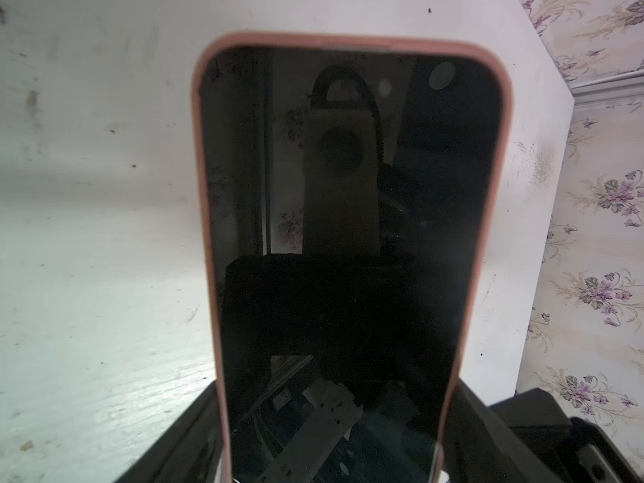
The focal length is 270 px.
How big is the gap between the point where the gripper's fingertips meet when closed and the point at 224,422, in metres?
0.04

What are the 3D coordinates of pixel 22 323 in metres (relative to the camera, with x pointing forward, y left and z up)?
(0.124, 0.129, -0.033)

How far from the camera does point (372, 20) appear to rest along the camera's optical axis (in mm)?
206

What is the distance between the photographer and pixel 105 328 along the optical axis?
14.1 cm

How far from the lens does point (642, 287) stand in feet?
1.79

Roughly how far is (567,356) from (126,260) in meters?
0.91

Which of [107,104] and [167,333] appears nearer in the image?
[107,104]

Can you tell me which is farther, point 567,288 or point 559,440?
point 567,288

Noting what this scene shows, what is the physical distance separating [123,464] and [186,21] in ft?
0.73

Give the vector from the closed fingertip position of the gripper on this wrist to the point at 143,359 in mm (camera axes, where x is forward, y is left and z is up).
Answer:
(60, 101, -10)

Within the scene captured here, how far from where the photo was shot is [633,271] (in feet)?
1.82

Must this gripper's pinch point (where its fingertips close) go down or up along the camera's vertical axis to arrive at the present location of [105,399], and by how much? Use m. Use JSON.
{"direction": "down", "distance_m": 0.027}

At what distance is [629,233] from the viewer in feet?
1.83

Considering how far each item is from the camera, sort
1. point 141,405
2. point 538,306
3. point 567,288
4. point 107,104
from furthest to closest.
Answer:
point 538,306, point 567,288, point 141,405, point 107,104

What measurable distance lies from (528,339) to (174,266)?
0.88 metres

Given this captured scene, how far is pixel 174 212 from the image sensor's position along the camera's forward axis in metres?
0.15

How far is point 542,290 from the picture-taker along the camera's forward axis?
68.4 cm

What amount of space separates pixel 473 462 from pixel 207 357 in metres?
0.15

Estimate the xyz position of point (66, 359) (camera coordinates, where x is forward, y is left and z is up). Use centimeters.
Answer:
(13.5, 12.0, -5.2)

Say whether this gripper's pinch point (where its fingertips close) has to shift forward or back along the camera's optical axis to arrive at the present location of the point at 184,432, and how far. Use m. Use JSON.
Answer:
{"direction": "back", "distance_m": 0.023}

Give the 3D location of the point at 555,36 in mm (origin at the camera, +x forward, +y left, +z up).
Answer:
(451, -411, 337)

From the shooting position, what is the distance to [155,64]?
13.5 cm

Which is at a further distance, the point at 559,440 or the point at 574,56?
the point at 574,56

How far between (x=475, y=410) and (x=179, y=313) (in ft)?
0.50

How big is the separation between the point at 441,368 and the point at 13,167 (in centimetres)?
17.5

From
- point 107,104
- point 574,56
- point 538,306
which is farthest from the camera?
point 538,306

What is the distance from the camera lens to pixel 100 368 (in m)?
0.14
